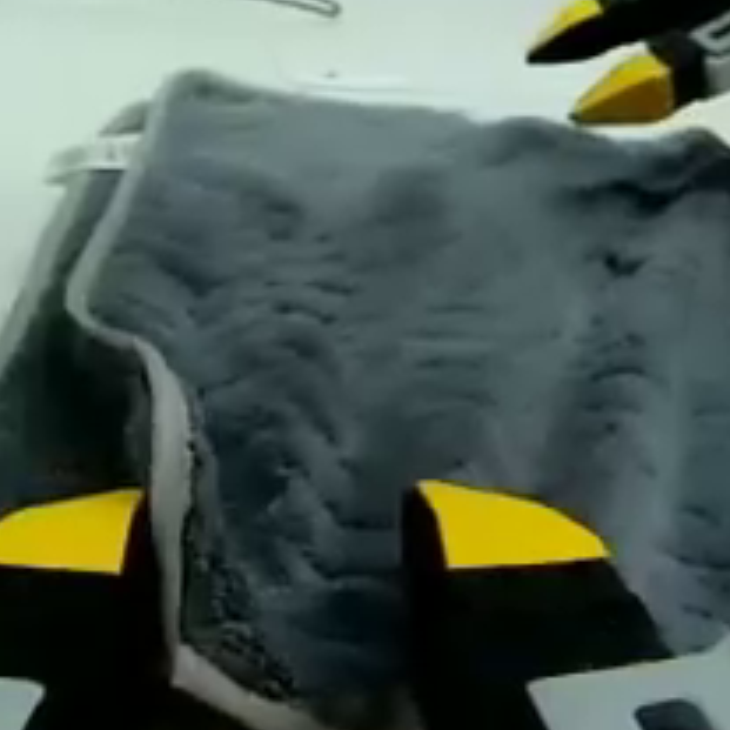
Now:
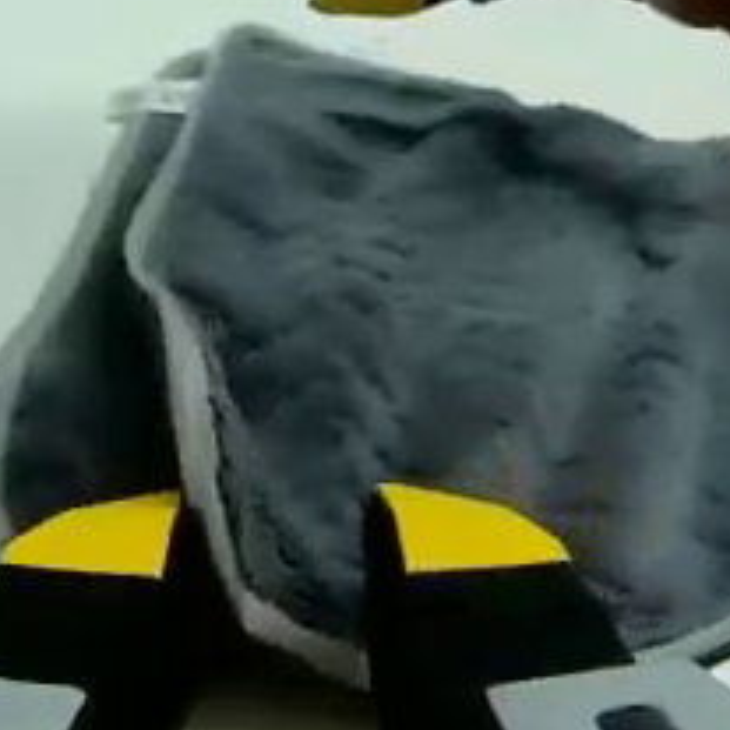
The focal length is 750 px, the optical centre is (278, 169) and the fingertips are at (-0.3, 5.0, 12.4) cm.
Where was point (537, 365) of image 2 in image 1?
[496, 394]
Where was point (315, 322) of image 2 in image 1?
[256, 372]
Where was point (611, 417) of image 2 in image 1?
[578, 442]
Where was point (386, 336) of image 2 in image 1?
[332, 380]
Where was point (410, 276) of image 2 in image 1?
[356, 316]
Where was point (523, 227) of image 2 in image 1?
[479, 250]
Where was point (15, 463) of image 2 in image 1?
out of view
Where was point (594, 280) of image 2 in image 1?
[557, 297]
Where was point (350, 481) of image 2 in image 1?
[299, 534]
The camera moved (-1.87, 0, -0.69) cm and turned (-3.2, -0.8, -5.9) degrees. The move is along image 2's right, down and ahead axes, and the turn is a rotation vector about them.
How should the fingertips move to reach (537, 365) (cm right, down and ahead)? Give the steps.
In image 1: (496, 394)
Lens distortion: too large to triangulate
Estimated depth ≈ 20.0 cm
Right of the camera ≈ 7.4 cm
Down from the camera ≈ 5.6 cm
Offset = (right, down, depth) − fingertips = (7.4, 5.6, 20.0) − (-0.3, 5.0, 12.4) = (7.7, 0.6, 7.6) cm
If I closed now, would that point be between the fingertips? no
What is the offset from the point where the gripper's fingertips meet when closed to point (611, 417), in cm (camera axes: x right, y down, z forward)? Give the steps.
In image 1: (578, 442)
Lens distortion: too large to triangulate
Estimated depth ≈ 18.6 cm
Right of the camera ≈ 9.3 cm
Down from the camera ≈ 6.9 cm
Offset = (right, down, depth) − fingertips = (9.3, 6.9, 18.6) − (-0.3, 5.0, 12.4) = (9.6, 1.9, 6.2) cm
If I closed now, would that point be between the fingertips? no
